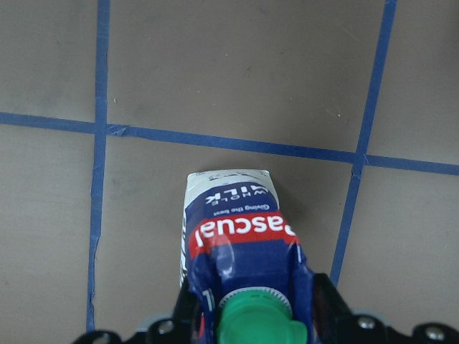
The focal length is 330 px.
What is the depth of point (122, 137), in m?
0.294
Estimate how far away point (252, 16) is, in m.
0.276
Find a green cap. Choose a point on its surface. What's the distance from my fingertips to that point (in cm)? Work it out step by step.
Where the fingertips would meet: pixel (255, 292), depth ≈ 16.0 cm
Green cap: pixel (254, 317), depth ≈ 12.7 cm
Ahead = object depth − fingertip depth = 12.7 − 16.0 = -3.3 cm
Right of the fingertips ≈ -0.3 cm
Down from the fingertips ≈ -0.2 cm
Total distance = √(ahead² + right² + down²) = √((-3.3)² + (-0.3)² + (-0.2)²) = 3.3 cm
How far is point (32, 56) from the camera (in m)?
0.276
